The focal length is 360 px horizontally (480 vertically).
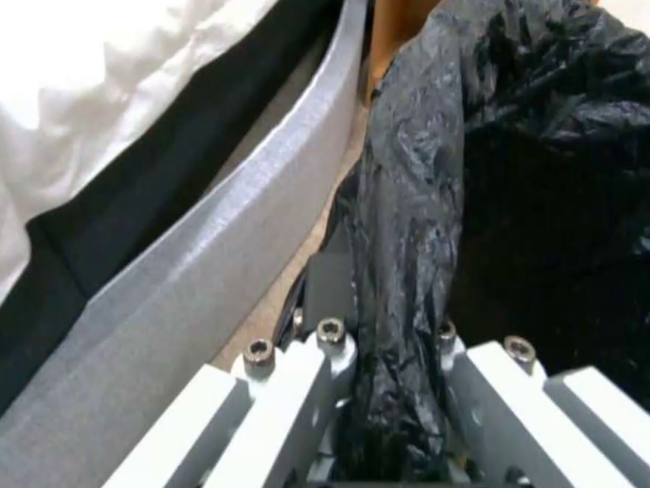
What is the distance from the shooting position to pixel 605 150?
0.541 feet

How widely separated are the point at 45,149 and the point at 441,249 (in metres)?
0.255

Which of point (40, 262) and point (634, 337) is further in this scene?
point (40, 262)

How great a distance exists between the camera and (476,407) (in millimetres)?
86

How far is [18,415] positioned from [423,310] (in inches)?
15.52

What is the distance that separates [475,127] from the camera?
163 mm

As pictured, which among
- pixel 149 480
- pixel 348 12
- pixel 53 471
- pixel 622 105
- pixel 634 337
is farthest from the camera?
pixel 348 12

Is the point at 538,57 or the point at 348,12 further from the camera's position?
the point at 348,12

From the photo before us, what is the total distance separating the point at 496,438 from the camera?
0.079m

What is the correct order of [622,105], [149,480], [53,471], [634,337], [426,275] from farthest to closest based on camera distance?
[53,471]
[634,337]
[622,105]
[426,275]
[149,480]

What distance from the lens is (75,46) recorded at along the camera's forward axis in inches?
9.10

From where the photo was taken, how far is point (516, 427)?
0.072 meters

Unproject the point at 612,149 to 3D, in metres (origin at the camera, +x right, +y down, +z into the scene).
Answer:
(0.133, -0.033, 0.163)

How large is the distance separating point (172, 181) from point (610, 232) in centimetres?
42.3

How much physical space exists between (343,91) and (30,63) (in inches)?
20.73

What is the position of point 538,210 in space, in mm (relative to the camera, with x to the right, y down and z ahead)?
(113, -13, 188)

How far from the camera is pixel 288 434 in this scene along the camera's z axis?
71 mm

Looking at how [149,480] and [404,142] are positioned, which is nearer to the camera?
[149,480]

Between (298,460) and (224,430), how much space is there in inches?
0.67

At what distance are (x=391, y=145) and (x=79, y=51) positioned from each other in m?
0.229

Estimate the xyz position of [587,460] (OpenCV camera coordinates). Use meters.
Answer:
(0.046, 0.028, 0.062)

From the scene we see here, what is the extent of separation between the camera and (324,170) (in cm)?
67.7

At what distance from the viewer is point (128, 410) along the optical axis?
0.435 meters
